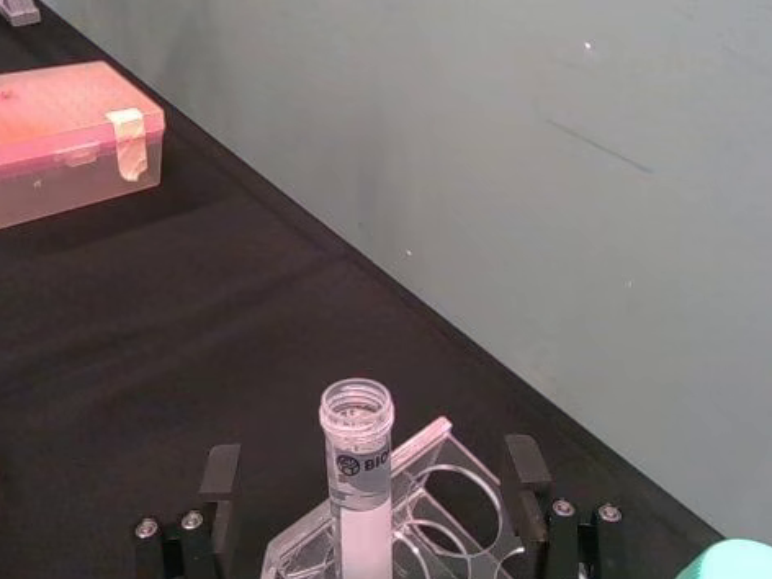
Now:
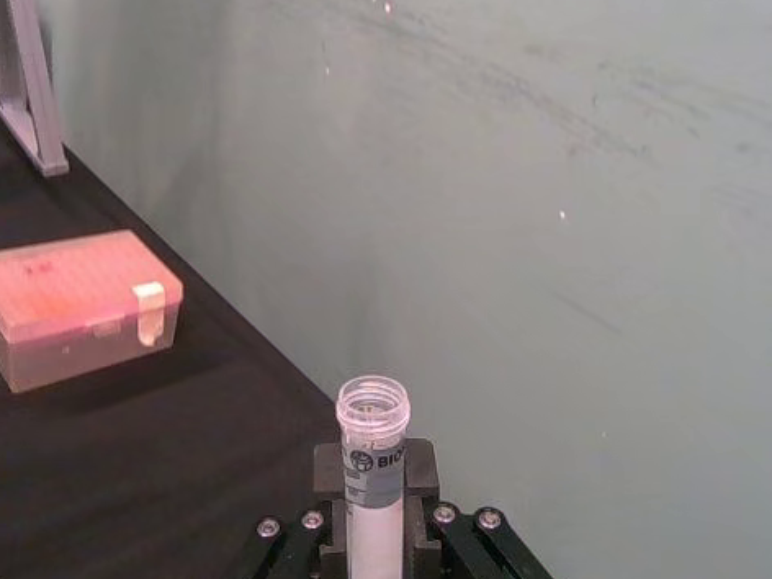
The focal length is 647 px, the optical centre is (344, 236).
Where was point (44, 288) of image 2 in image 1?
[6, 116]
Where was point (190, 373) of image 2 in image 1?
[180, 211]
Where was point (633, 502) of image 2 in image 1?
[660, 350]
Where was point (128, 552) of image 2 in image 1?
[115, 381]
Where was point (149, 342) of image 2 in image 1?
[132, 178]
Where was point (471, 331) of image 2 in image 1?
[488, 185]
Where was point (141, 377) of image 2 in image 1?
[125, 214]
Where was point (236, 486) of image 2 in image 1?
[233, 317]
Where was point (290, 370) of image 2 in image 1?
[290, 207]
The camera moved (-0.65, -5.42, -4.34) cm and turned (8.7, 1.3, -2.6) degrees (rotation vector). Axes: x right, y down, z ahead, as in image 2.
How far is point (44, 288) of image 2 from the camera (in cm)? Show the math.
In image 1: (6, 116)
Lens distortion: small
Without the rotation = (6, 116) rotated by (-8.7, -1.3, 2.6) degrees = (-3, 199)
Disparity in y = 199 - 288 = -89 px
Pixels from centre = 199 - 236 = -37 px
Depth = (focal length * move down - pixels from centre * move ahead) / disparity = (647 * (-5.42) - (-37) * (-4.34)) / (-89) = (-3506.74 - 160.58) / (-89) = -3667.32 / (-89) = 41.2 cm
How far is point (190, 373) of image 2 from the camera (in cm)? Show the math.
In image 1: (180, 211)
Lens distortion: small
Without the rotation = (180, 211) rotated by (-8.7, -1.3, 2.6) degrees = (163, 302)
Disparity in y = 302 - 373 = -71 px
Pixels from centre = 302 - 236 = 66 px
Depth = (focal length * move down - pixels from centre * move ahead) / disparity = (647 * (-5.42) - 66 * (-4.34)) / (-71) = (-3506.74 - (-286.44)) / (-71) = -3220.3 / (-71) = 45.4 cm
